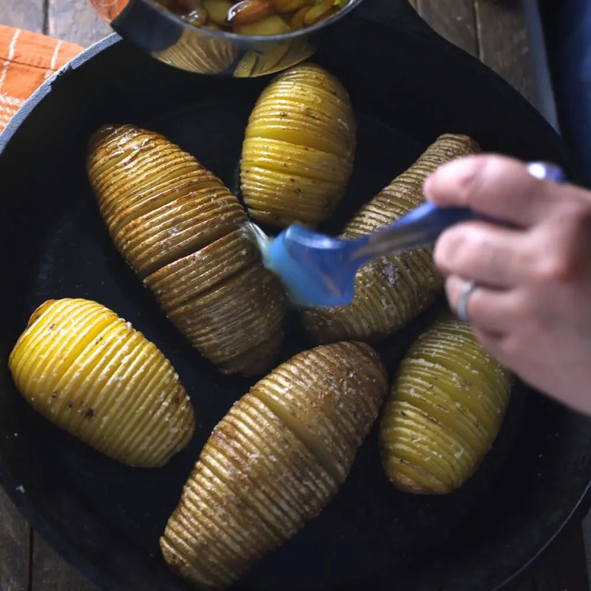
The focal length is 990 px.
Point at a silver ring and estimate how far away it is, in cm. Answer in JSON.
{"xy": [465, 299], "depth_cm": 38.1}
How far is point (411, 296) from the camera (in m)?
0.567
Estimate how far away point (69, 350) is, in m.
0.521
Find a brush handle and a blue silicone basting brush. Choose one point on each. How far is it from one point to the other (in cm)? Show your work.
Brush handle: pixel (433, 222), depth ≈ 39.4 cm
Blue silicone basting brush: pixel (341, 260), depth ≈ 45.2 cm
Difference in the image plane ≈ 3.6 cm
Depth difference = 45.2 - 39.4 = 5.8 cm
Total distance = sqrt(difference in the image plane^2 + depth difference^2) = sqrt(3.6^2 + 5.8^2) = 6.8 cm
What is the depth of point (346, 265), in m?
0.455
